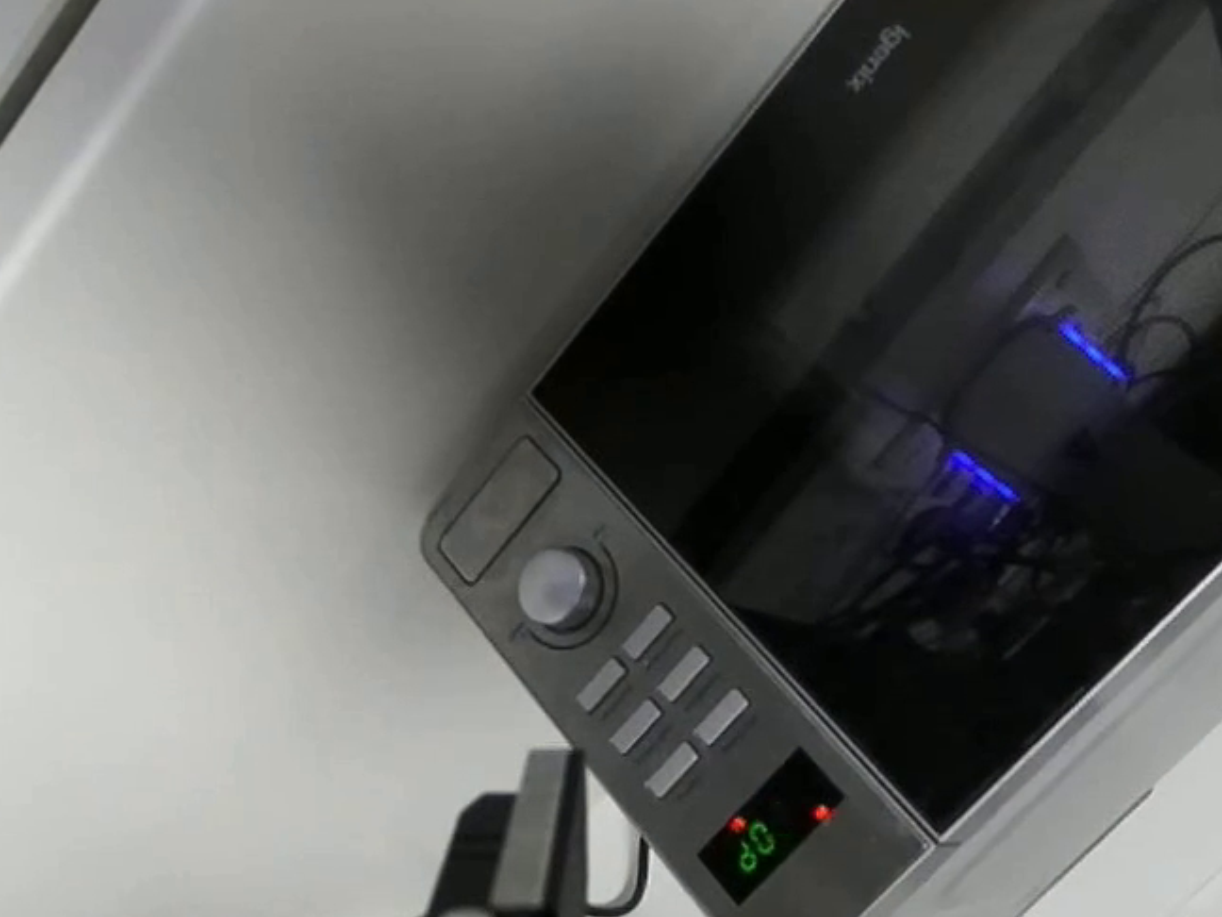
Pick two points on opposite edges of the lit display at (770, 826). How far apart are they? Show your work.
Real size ≈ 5.1 cm
Opposite edges: (715, 880), (825, 774)
Apparent size = sqrt((825 - 715)^2 + (880 - 774)^2) = 153 px
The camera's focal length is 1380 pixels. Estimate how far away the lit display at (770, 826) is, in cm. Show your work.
Depth = focal length * real size / apparent size = 1380 * 5.1 / 153 = 46.0 cm
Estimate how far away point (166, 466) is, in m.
0.456
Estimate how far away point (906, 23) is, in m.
0.480
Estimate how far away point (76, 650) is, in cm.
49.1
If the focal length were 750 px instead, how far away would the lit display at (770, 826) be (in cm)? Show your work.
Depth = focal length * real size / apparent size = 750 * 5.1 / 153 = 25.0 cm
